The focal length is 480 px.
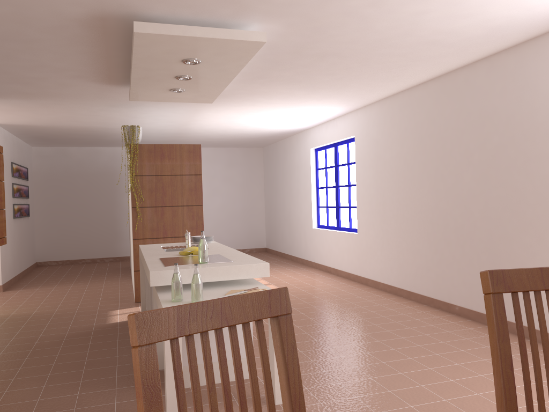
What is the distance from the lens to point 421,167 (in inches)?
213

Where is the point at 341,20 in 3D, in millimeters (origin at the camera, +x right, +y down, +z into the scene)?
(477, -1313, 3370)

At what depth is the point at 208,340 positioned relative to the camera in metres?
0.89

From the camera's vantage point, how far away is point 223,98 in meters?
5.83

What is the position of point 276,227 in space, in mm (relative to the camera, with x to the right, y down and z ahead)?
(54, 471, 10575)

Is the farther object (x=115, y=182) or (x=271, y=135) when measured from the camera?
(x=115, y=182)

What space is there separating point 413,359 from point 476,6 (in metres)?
2.56

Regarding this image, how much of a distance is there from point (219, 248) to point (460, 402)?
2488 millimetres

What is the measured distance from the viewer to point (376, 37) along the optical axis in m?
3.75

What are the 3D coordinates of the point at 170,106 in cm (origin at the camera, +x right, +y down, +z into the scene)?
(-135, -129, 618)

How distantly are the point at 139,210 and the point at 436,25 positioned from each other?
4.07m

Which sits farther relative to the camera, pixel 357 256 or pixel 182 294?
pixel 357 256

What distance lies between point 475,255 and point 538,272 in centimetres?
372

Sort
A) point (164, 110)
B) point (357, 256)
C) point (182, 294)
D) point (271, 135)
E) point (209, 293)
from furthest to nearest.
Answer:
point (271, 135) → point (357, 256) → point (164, 110) → point (209, 293) → point (182, 294)

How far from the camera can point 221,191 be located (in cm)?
1110

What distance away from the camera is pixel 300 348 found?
396cm

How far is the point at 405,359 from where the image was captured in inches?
143

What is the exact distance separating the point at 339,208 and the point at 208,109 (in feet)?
8.88

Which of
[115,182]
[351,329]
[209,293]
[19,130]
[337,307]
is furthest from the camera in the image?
[115,182]

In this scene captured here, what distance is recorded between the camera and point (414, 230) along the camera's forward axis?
5.58 metres

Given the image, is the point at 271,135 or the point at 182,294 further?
the point at 271,135

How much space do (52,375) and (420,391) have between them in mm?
2608

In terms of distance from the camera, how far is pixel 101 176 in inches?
405
